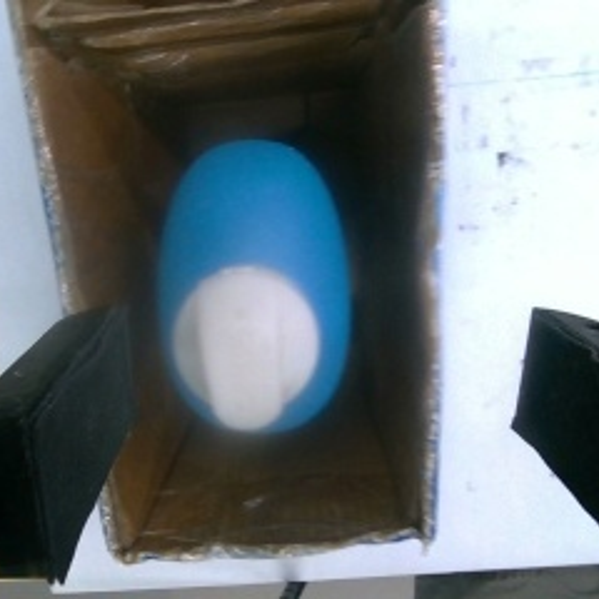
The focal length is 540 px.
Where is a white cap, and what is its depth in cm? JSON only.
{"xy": [245, 325], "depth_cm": 13.4}
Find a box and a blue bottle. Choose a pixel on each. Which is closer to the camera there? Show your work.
Box: at (165, 78), depth ≈ 21.2 cm
Blue bottle: at (253, 253), depth ≈ 13.5 cm
Depths: 13.5 < 21.2
Closer to the camera: blue bottle
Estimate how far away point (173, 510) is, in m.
0.189
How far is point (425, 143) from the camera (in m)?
0.136
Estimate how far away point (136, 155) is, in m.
0.206
